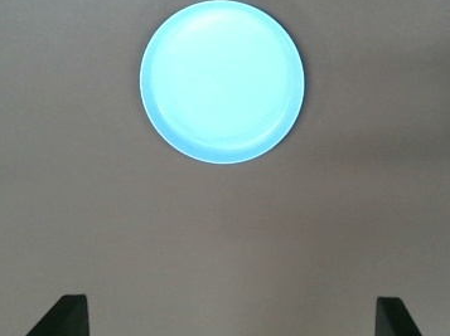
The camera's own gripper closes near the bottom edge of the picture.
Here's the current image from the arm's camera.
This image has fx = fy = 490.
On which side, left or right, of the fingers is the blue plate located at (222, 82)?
left
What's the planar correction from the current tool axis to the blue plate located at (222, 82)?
Left: 0.037 m / up: 0.093 m
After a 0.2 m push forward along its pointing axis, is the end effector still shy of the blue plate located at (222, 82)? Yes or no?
Yes
